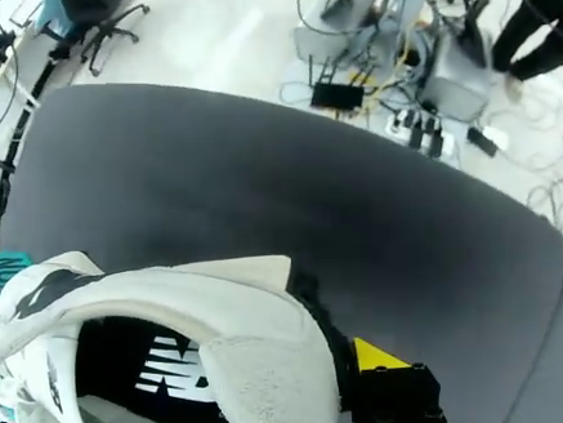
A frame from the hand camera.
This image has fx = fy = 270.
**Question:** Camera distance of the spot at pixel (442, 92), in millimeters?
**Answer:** 805

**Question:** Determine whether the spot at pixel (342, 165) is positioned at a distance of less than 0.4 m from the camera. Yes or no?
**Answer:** yes

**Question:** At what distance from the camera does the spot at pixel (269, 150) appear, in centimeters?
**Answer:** 32.1

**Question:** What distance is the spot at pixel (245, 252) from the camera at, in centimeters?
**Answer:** 30.9

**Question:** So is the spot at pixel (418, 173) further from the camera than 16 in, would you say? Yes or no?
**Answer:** no

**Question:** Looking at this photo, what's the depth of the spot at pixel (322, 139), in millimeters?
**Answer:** 311

